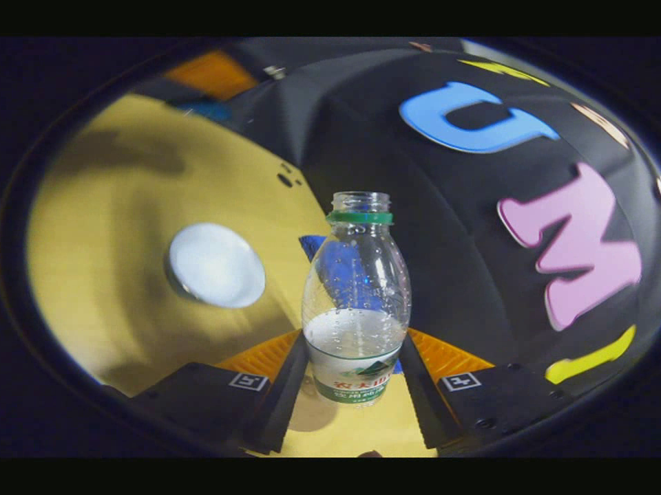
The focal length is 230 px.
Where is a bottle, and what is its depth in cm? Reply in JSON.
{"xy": [357, 302], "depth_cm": 11.0}
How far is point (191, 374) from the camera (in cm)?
6.9
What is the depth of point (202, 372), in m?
0.072
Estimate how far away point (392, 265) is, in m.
0.115
